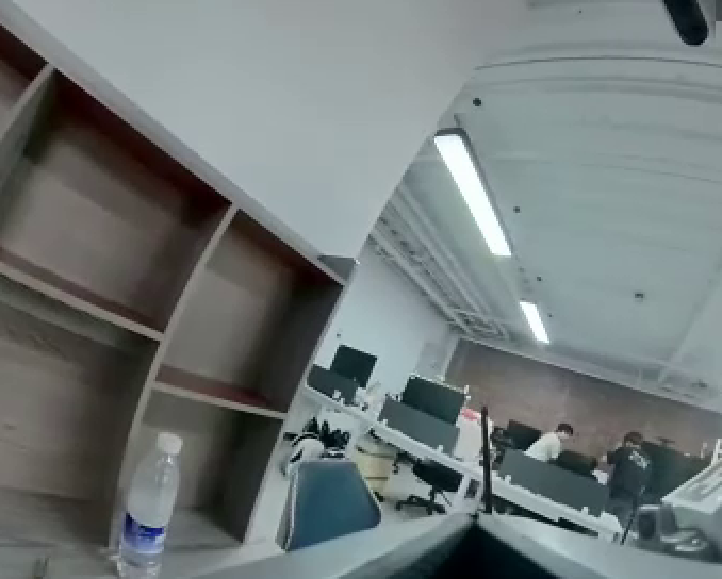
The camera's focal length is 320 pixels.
> Estimate how far from the lens pixel (582, 226) is. Give it in cm.
213 cm.
> From where the camera is, is pixel (375, 101) the more distant one compared to pixel (403, 273)?
No.
> How far off is pixel (299, 548) from whoever took this picture (cm)?
67 cm.
> For this image, determine the depth of pixel (561, 143). Give it in cm.
172 cm.
> Is pixel (461, 309) further away from the camera than pixel (209, 271)?
Yes.
> Straight-line distance, pixel (461, 309) to pixel (375, 101) (cm)?
366 cm.
> Any idea how far pixel (403, 273) is from pixel (299, 548) (cm)?
375 cm.
